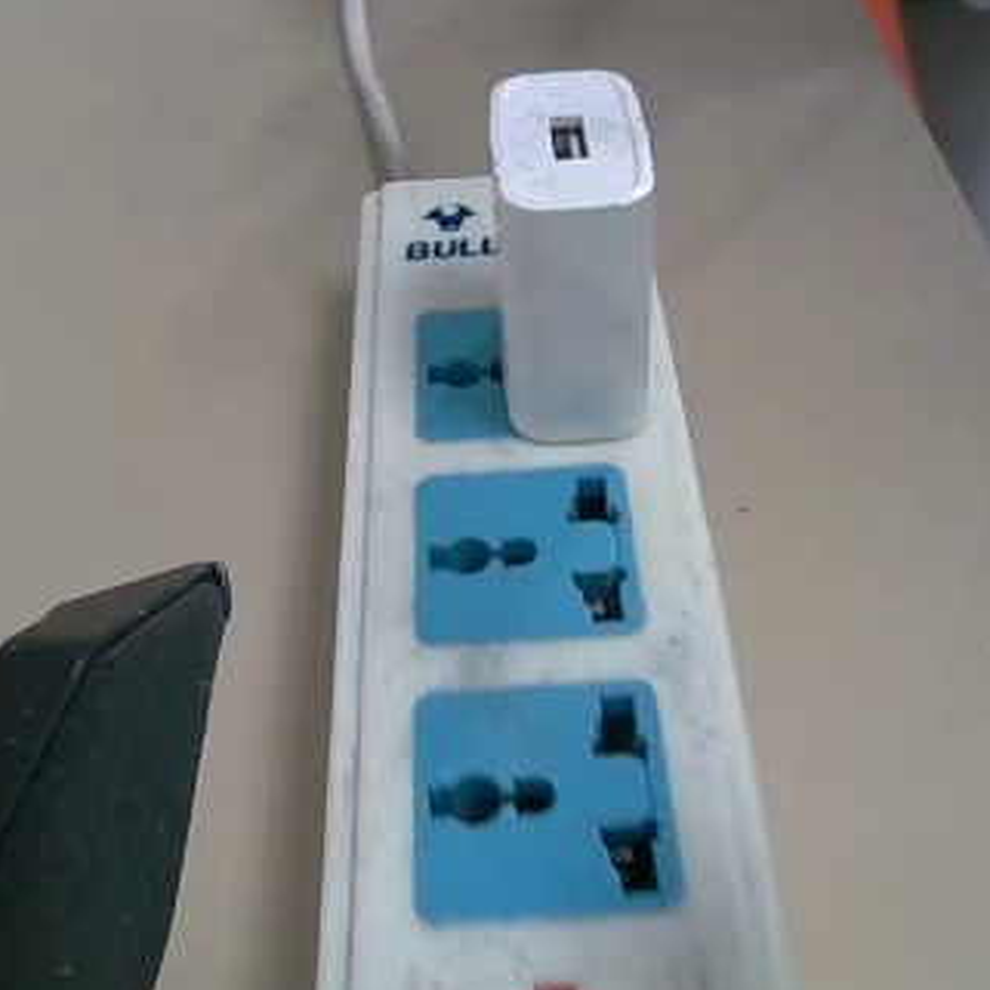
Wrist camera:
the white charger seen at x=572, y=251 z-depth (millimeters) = 172
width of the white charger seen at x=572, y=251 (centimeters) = 2
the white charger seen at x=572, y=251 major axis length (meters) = 0.06
